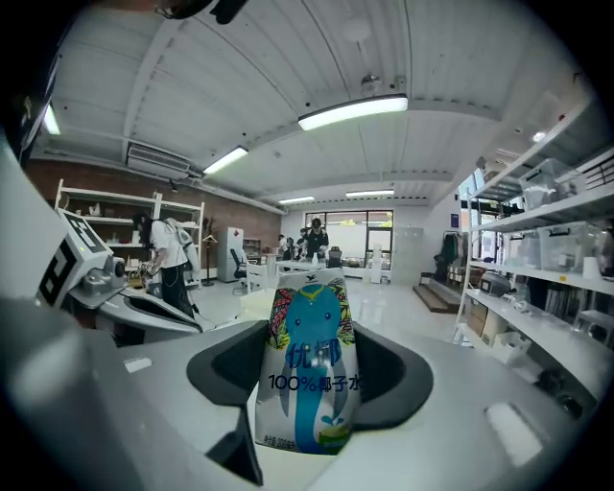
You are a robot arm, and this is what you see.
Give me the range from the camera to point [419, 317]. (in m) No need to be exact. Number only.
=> 1.9
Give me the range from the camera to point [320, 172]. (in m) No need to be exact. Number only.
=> 3.1
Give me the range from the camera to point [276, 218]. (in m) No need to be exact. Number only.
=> 5.6
